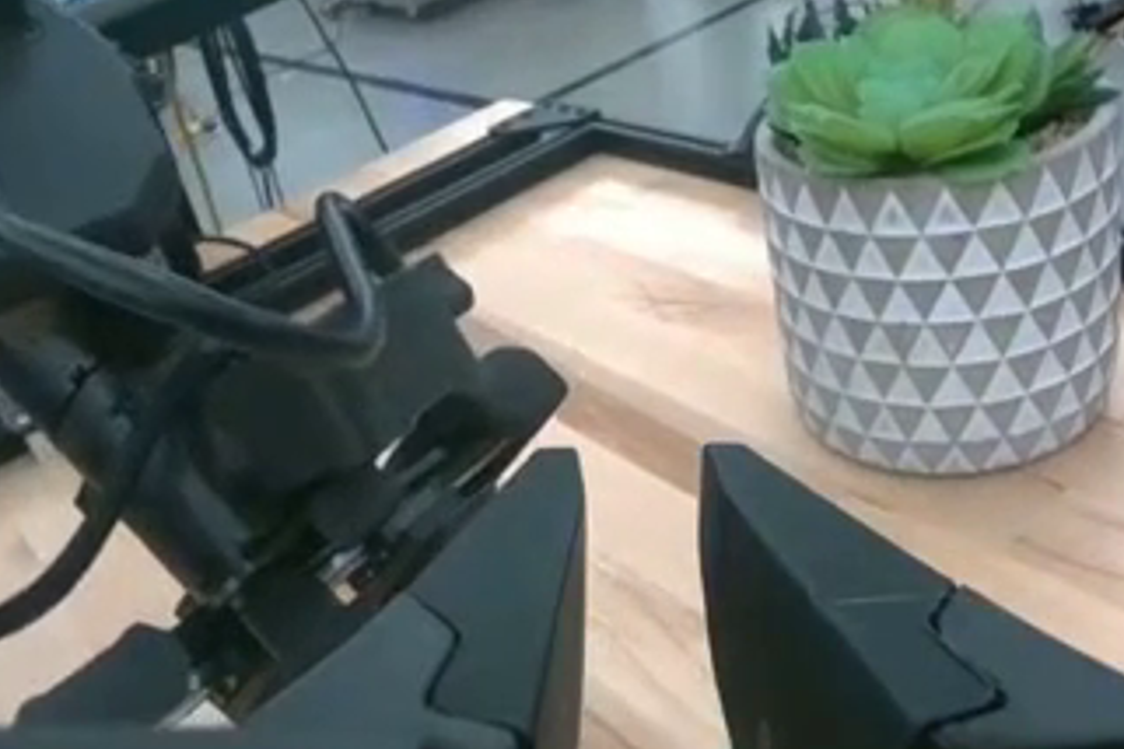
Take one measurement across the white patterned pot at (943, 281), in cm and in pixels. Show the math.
Physical size ≈ 12.3 cm
Edges: (778, 309), (1117, 284)
Apparent size = √((1117 - 778)² + (309 - 284)²) = 340 px
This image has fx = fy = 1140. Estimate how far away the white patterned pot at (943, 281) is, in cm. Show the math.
Depth = focal length · physical size / apparent size = 1140 · 12.3 / 340 = 41.2 cm
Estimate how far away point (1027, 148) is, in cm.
38.0
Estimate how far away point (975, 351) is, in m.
0.41
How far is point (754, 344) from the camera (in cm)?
55.6
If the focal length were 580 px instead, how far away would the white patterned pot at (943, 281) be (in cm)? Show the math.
Depth = focal length · physical size / apparent size = 580 · 12.3 / 340 = 21.0 cm
